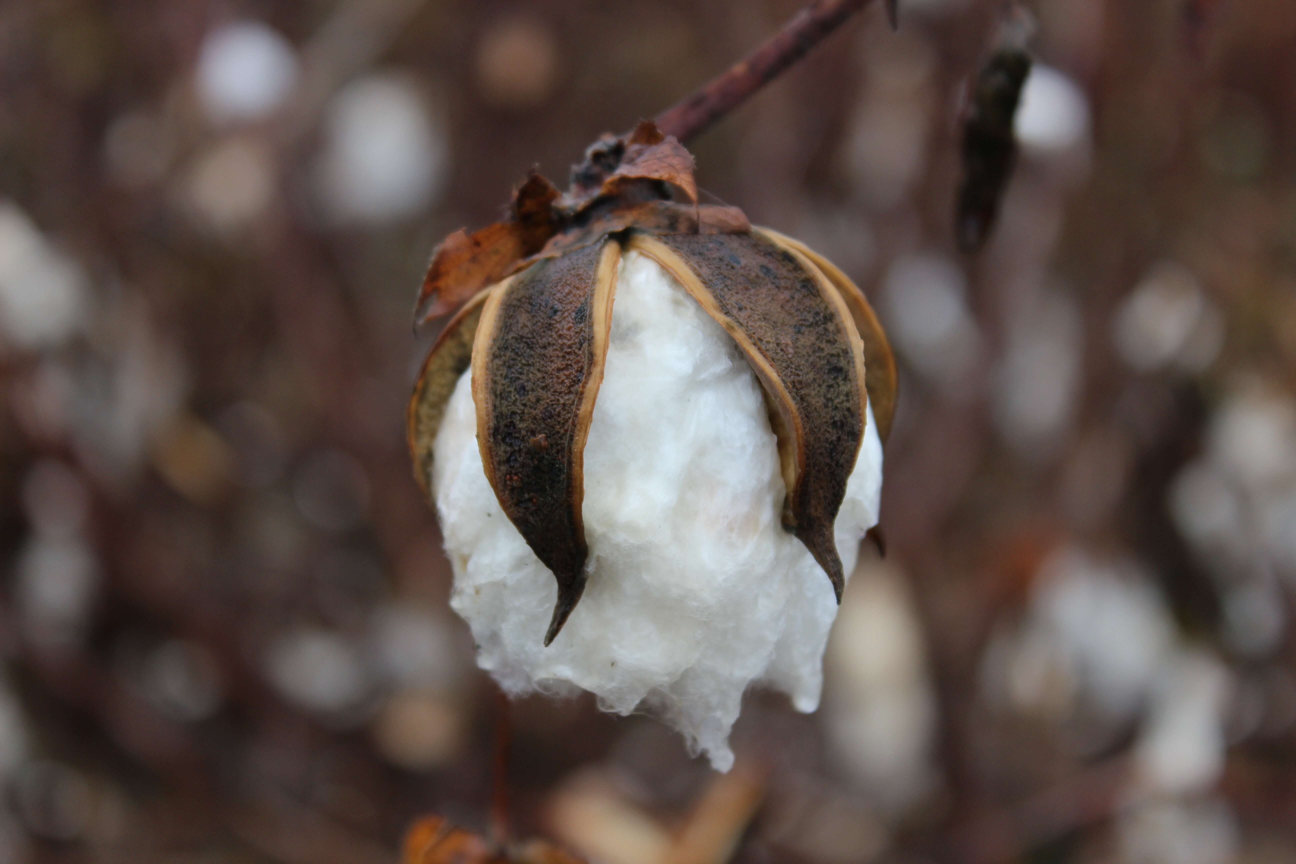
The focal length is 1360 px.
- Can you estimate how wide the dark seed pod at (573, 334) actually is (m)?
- 0.050 meters
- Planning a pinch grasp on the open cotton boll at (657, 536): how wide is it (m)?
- 0.048 meters
